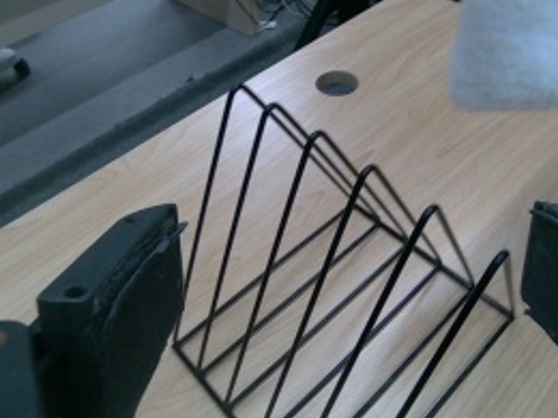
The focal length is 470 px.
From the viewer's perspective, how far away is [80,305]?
6.5cm

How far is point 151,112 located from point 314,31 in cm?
60.0

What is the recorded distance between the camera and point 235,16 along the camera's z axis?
1.761 meters

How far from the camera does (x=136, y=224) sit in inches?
3.44

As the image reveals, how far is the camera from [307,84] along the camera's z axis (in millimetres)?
538

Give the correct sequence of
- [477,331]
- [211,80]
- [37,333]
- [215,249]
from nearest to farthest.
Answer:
[37,333] → [477,331] → [215,249] → [211,80]

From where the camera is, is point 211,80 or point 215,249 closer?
point 215,249

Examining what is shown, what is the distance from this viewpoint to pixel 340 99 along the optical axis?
513mm

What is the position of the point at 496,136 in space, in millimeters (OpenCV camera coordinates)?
(217, -73, 451)

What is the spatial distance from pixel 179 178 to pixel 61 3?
1.085 m

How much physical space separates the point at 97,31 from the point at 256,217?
1.792m

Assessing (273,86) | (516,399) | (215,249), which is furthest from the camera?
(273,86)

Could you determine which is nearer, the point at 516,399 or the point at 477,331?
the point at 516,399

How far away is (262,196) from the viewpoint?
0.432 meters

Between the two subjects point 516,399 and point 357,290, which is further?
point 357,290

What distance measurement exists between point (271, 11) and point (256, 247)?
5.418 ft

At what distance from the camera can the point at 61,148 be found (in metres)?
1.441

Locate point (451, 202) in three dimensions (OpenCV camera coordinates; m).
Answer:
(0.153, -0.006, 0.403)

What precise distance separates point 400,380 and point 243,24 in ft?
5.488

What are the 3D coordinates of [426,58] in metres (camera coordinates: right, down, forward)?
(0.177, -0.181, 0.549)

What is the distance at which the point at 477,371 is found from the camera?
307mm

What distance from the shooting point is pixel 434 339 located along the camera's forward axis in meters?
0.326

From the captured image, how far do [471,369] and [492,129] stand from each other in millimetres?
257
